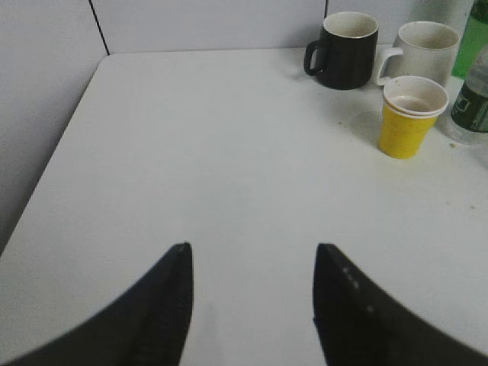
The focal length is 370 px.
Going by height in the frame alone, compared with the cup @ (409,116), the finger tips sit lower.
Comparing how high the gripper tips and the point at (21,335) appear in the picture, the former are higher.
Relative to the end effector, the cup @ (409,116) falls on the right.
